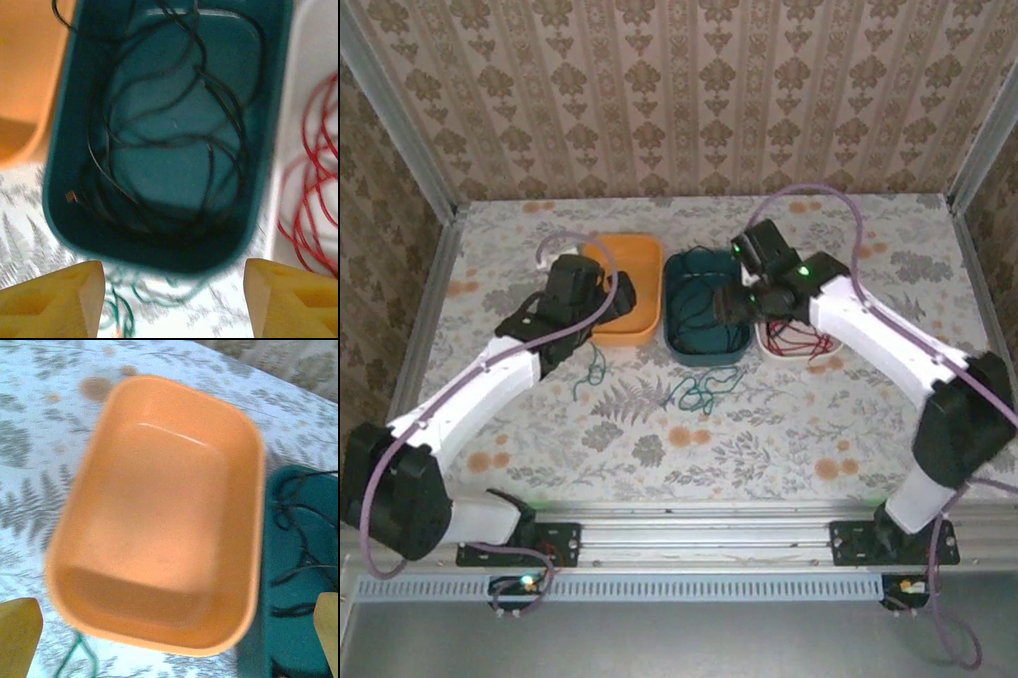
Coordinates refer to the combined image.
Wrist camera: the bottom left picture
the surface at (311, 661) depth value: 28.0cm
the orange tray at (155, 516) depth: 28.8cm
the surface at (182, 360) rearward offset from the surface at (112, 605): 14.6cm
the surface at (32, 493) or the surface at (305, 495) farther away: the surface at (305, 495)
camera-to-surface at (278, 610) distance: 28.9cm
